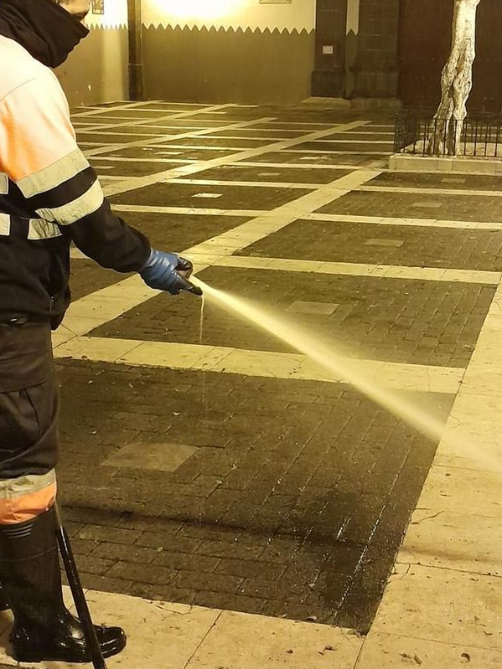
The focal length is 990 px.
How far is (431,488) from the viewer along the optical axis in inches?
164

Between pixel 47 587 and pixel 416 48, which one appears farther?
pixel 416 48

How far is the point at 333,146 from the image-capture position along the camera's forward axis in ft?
55.1

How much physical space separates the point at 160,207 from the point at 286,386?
223 inches

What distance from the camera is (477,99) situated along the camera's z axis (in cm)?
2316

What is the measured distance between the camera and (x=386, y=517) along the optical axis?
396cm

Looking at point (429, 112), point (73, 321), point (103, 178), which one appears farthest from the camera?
point (429, 112)

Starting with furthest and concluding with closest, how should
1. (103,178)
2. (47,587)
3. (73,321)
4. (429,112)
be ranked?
(429,112)
(103,178)
(73,321)
(47,587)

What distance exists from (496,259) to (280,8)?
1733 centimetres

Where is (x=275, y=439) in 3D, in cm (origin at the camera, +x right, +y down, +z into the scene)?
(12, 49, 467)

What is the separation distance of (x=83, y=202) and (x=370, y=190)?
9.50m

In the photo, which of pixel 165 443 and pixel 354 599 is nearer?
pixel 354 599

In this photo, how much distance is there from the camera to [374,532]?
3843 millimetres

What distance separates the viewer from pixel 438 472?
14.2 ft

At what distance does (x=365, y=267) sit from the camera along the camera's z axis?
7946 mm

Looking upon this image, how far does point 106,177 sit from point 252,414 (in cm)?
848

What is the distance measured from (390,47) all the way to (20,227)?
21.8 meters

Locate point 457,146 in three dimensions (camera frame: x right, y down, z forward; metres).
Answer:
(2.92, -2.66, 13.73)

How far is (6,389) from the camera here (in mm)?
2825

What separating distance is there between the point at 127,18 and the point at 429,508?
23318 millimetres

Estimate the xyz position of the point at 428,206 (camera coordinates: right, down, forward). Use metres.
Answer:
(1.97, -1.42, 10.83)

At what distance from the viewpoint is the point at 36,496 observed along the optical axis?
295 centimetres

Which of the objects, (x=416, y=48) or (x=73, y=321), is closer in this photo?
(x=73, y=321)
